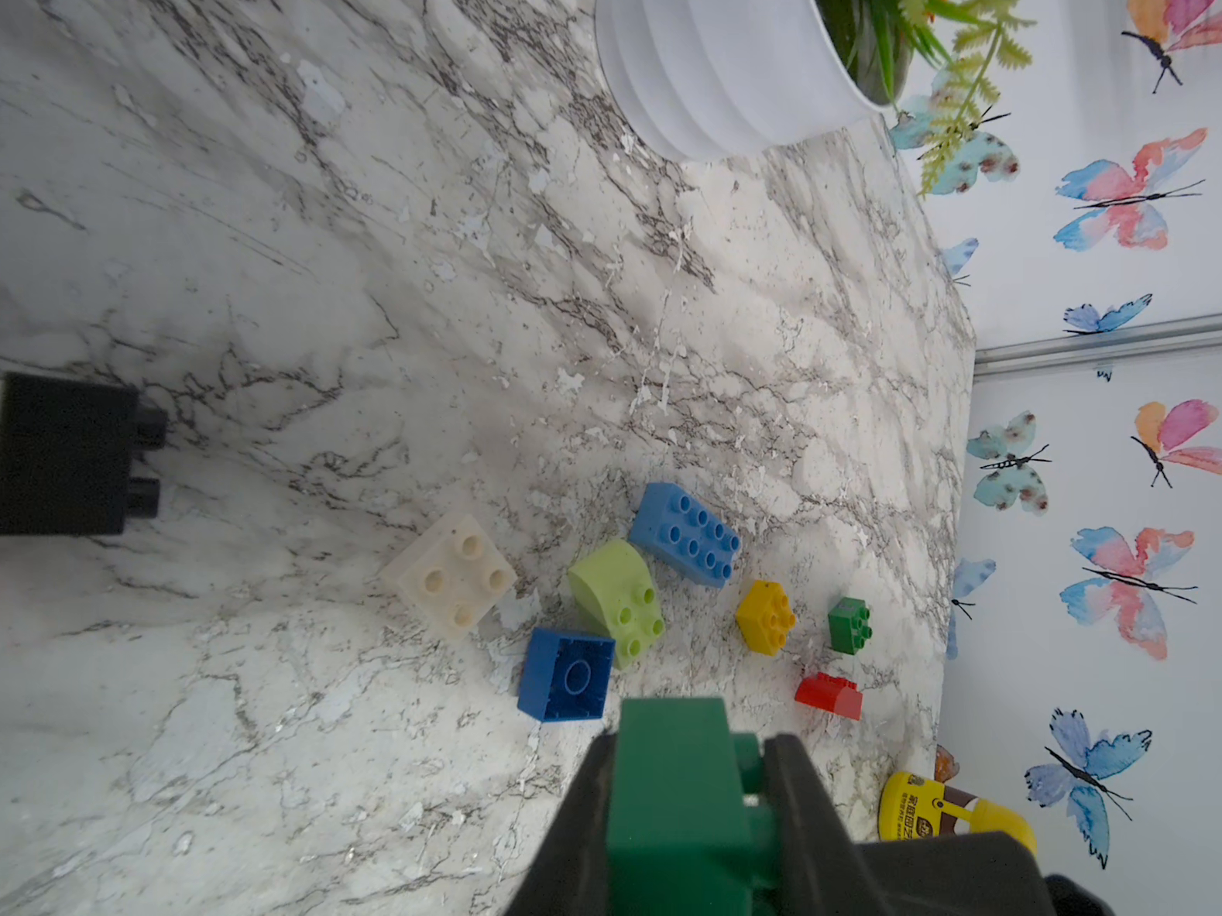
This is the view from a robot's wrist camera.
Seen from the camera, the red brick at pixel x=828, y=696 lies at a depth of 39 cm.
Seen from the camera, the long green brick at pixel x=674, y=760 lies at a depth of 8 cm.
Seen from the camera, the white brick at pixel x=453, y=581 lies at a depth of 20 cm.
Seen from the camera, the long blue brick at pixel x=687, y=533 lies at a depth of 28 cm.
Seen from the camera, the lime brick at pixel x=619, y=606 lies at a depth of 24 cm.
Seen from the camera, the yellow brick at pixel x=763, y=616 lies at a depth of 33 cm.
